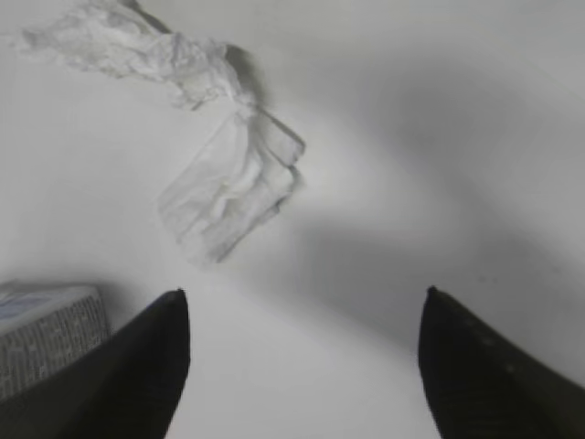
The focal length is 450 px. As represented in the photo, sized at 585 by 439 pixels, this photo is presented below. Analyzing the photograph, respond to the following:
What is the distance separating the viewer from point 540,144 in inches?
7.56

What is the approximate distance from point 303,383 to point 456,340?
5.11 inches

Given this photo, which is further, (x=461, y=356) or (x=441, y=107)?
(x=441, y=107)

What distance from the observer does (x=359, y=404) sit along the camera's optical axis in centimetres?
20.5

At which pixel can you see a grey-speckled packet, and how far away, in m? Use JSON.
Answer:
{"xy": [46, 330], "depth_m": 0.168}

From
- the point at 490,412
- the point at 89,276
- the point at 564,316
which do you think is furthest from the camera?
the point at 89,276

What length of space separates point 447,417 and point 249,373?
0.13 meters

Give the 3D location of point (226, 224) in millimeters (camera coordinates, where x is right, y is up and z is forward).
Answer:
(-31, -9, 208)

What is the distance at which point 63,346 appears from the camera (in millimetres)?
176

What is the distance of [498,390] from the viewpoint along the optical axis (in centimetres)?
7.7

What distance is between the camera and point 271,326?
8.29 inches

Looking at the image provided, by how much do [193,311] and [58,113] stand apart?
0.12m

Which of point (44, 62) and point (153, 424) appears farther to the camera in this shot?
point (44, 62)

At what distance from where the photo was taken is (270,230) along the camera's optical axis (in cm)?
21.0

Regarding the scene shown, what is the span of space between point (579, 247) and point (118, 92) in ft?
0.72

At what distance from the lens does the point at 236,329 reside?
8.40 inches

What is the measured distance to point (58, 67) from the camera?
226 mm

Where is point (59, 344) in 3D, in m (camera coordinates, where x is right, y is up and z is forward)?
(-0.089, -0.054, 0.174)
